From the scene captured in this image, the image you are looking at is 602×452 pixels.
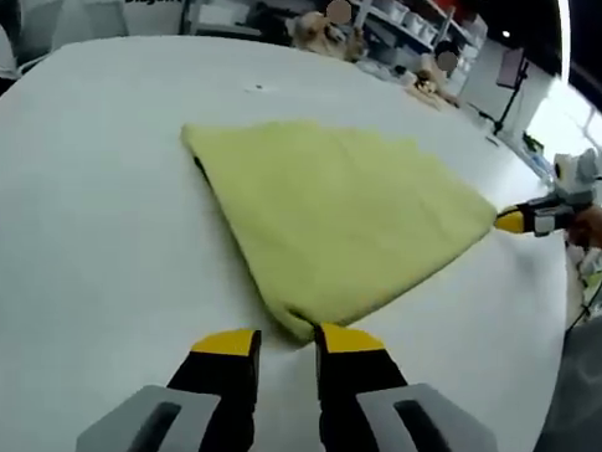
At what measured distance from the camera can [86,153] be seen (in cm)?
16.8

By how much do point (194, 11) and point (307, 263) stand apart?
6.470 ft

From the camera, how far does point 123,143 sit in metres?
0.193

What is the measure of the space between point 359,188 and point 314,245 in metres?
0.096

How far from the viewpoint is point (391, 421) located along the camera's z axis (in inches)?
1.97

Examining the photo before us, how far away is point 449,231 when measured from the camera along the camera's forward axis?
0.833 feet

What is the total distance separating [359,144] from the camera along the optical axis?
0.319 metres

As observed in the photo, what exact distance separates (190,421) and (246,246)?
110 millimetres

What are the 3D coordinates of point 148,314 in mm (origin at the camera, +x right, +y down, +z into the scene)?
(-76, 46, 112)

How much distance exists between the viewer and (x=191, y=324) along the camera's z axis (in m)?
0.118

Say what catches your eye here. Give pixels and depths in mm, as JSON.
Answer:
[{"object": "yellow-green garment", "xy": [335, 219], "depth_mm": 199}, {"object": "white table", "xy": [70, 236], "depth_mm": 118}]

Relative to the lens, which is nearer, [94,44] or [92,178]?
[92,178]

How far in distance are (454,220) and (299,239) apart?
212 mm

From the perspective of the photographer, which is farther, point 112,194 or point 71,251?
point 112,194

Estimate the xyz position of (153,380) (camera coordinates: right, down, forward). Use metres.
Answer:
(-0.066, 0.072, 0.091)

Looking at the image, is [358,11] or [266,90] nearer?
[266,90]

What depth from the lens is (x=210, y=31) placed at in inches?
56.96

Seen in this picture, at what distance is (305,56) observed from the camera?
2.662 feet
